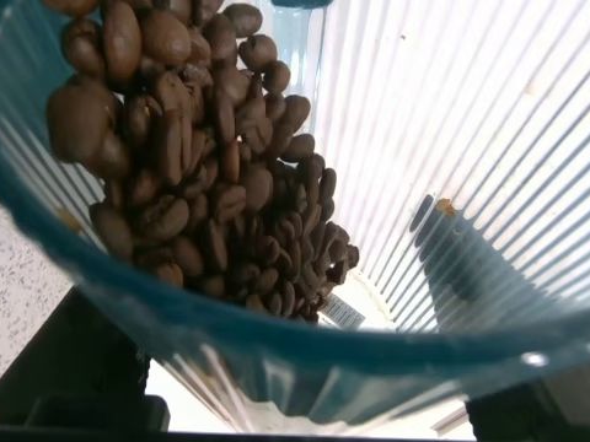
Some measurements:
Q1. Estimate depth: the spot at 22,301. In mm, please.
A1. Close to 243 mm.

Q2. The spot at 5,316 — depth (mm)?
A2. It's roughly 231 mm from the lens.

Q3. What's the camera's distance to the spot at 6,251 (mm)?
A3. Roughly 214 mm from the viewpoint.

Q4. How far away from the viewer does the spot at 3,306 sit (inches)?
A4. Somewhere near 8.9 in.

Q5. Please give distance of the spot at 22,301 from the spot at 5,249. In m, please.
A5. 0.049 m

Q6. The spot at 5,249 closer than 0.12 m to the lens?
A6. Nope

